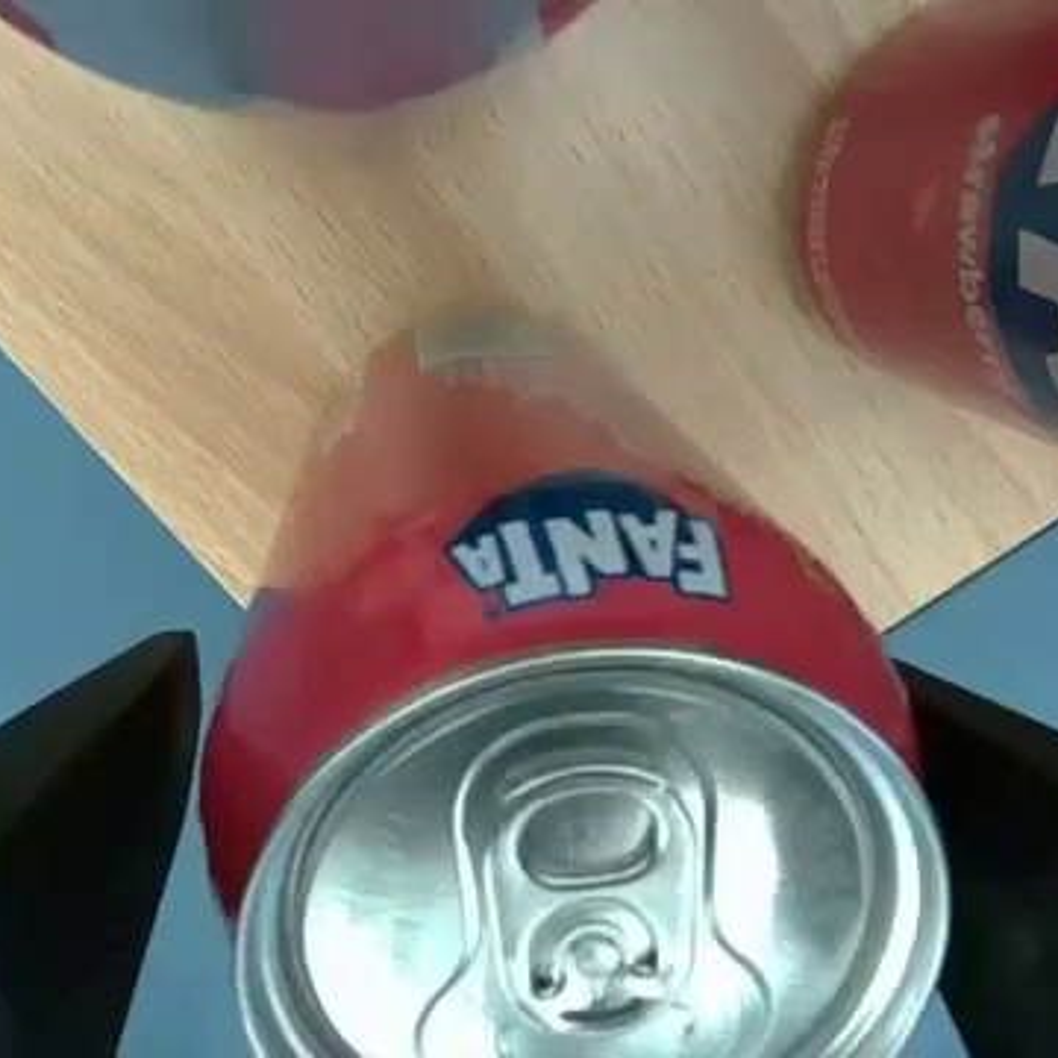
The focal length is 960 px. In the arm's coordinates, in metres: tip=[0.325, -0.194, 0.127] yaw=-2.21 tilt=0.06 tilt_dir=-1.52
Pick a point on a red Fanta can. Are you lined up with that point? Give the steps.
Red Fanta can: at (583, 794)
Spot straight below the gripper: (538, 695)
Offset right in the picture ≈ -0.003 m
Offset up in the picture ≈ 0.012 m (as if seen from straight overhead; perspective puts the point's pixel below the landing spot)
Picture right, in the arm's axes = (cos(yaw), sin(yaw)) = (cos(-2.21), sin(-2.21)) = (-0.597, -0.803)
Picture up, in the arm's axes = (-sin(yaw), cos(yaw)) = (0.803, -0.597)
Move = offset right × picture right + offset up × picture up = -0.003 × (-0.597, -0.803) + 0.012 × (0.803, -0.597) = (0.011, -0.005) m
Goal = tip + move = (0.325, -0.194) + (0.011, -0.005) = (0.336, -0.199) m
Length of the move = √(0.011² + (-0.005)²) = 0.012 m
Lined up (within 0.02 m)? 0.012 < 0.02, so yes
